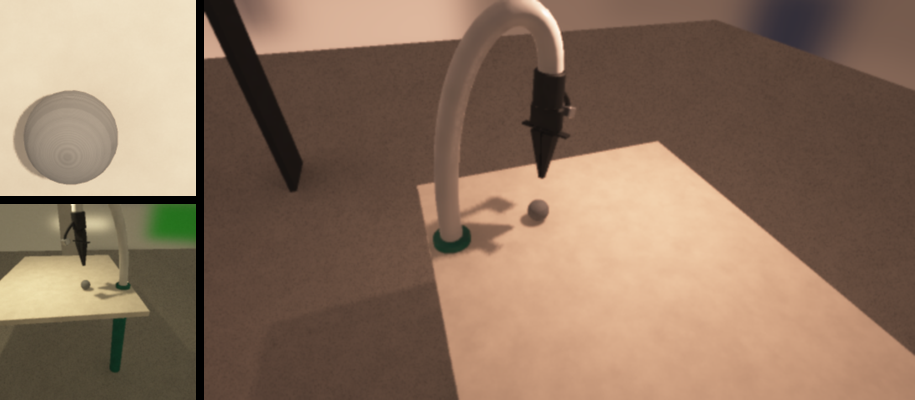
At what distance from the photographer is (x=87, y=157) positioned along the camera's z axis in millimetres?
223

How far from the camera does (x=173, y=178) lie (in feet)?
0.941

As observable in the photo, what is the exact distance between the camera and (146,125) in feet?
0.905

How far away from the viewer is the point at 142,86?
0.880 feet

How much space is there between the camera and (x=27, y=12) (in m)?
0.255

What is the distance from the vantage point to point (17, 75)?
26.6cm

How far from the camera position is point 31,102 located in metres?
0.271

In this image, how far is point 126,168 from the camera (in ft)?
0.934

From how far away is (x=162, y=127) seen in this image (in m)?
0.276
